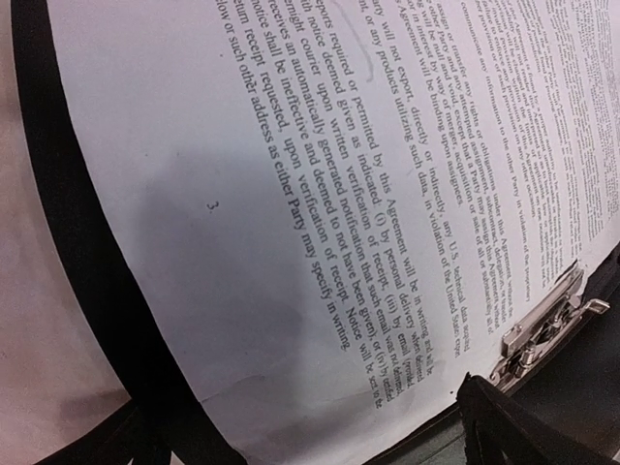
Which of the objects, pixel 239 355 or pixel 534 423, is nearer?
pixel 534 423

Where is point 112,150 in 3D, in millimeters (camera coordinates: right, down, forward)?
(-50, -21, 70)

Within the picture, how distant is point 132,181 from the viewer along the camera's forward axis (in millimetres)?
73

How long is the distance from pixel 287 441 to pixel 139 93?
0.112 m

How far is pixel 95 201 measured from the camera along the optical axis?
70mm

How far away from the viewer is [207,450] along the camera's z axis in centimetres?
9.0

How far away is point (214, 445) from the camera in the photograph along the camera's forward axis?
0.297 ft

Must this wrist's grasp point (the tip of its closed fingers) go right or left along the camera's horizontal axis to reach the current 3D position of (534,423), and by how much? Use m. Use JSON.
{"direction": "right", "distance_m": 0.050}

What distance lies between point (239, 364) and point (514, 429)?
0.246ft

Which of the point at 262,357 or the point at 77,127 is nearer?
the point at 77,127

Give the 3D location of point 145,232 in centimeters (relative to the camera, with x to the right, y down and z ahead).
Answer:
(-4.3, -0.1, 7.6)

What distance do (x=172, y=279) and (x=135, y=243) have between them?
13 millimetres

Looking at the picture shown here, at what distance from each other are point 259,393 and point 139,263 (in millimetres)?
51

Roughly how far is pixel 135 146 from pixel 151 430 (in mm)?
78

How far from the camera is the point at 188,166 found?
7.7 cm

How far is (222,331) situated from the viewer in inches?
3.44

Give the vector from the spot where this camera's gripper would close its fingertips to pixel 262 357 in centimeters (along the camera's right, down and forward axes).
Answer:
(-1.8, -1.6, -0.2)

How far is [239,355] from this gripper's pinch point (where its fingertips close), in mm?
30

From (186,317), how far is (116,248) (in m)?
0.026

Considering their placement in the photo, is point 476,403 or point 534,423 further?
point 476,403

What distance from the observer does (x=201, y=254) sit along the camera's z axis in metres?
0.082

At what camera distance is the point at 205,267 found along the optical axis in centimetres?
8.3

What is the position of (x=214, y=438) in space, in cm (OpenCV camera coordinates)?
(-3.3, 6.4, 9.1)

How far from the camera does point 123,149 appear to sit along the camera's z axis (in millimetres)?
71
